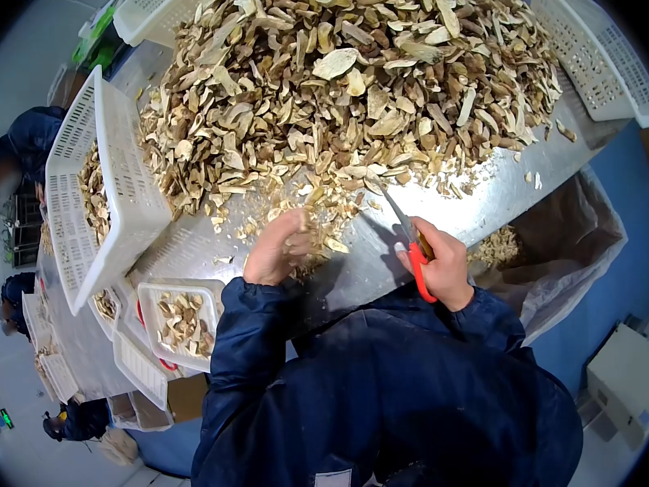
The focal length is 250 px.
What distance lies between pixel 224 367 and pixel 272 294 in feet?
0.50

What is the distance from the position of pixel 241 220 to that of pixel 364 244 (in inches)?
8.79

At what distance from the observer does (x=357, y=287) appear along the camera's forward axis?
0.41 m

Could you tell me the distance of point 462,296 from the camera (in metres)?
0.30

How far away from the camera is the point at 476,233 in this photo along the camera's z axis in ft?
1.18

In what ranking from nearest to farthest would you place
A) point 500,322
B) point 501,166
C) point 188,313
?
point 500,322, point 501,166, point 188,313

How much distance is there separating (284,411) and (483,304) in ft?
0.96

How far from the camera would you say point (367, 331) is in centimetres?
27.6

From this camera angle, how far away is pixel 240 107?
0.30 m

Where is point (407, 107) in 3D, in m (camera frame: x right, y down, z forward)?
(0.115, -0.188, 0.295)

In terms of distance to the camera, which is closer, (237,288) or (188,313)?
(237,288)

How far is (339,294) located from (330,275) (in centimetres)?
3.6

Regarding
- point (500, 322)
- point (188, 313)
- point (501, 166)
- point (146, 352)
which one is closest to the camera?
point (500, 322)

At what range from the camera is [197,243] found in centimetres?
46.5

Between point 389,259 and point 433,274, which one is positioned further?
point 389,259

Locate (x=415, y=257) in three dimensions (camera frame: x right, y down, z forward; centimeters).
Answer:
(11.5, 1.7, 30.1)

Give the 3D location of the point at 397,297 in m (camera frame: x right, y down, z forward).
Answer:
(0.129, 0.094, 0.424)

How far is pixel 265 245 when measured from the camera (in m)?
0.32

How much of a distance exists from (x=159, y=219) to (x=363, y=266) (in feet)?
1.36

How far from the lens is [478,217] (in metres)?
0.35

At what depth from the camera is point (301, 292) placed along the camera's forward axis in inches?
16.94

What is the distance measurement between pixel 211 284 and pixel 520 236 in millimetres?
1142

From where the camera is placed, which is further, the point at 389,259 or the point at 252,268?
the point at 389,259
